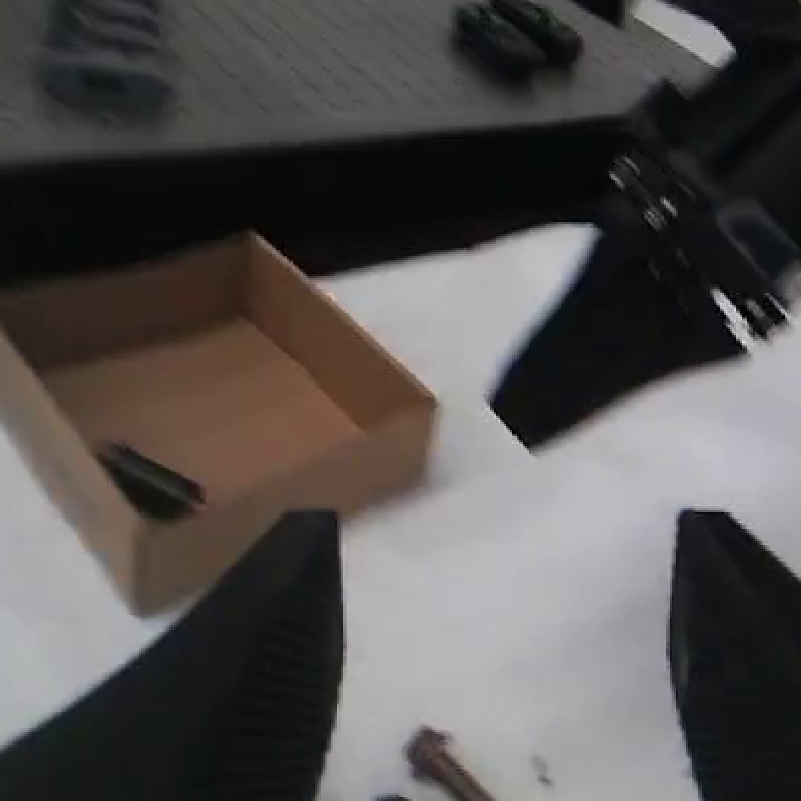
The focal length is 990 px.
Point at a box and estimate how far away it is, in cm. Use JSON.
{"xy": [206, 358], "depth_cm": 50.7}
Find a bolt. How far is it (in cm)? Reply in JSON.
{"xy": [426, 751], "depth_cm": 35.9}
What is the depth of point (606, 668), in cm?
41.6
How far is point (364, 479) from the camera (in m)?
0.45
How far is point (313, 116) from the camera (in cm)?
63.6
